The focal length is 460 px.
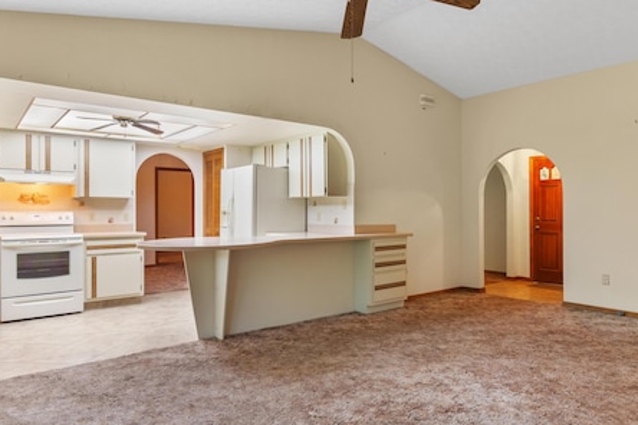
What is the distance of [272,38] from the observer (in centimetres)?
464

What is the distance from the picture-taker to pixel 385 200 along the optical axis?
5676 mm

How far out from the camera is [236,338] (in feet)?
14.1

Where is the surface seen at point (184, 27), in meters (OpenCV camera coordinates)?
(-1.16, -1.62, 4.07)

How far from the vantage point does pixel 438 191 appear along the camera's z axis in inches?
246

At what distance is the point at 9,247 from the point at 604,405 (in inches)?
215

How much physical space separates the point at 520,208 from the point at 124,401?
671 centimetres

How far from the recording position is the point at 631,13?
405 centimetres

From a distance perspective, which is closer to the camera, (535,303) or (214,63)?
(214,63)

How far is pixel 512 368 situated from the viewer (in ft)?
10.9

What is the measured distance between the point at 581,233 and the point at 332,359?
350 centimetres

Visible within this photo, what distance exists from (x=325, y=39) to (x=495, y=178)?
4609 mm

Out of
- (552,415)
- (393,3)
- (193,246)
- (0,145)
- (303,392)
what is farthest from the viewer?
(0,145)

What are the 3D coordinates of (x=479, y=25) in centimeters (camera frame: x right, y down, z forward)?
(172, -201, 476)

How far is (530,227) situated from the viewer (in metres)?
7.37

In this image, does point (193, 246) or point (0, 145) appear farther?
point (0, 145)

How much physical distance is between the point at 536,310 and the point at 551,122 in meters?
2.30

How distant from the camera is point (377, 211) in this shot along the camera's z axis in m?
5.59

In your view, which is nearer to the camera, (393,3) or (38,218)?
(393,3)

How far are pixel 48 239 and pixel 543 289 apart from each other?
6.46 m

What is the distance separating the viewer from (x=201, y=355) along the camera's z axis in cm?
381

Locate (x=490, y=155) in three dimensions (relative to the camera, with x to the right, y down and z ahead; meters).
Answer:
(2.38, -0.79, 6.17)

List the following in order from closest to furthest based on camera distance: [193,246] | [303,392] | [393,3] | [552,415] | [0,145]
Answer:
[552,415] < [303,392] < [193,246] < [393,3] < [0,145]
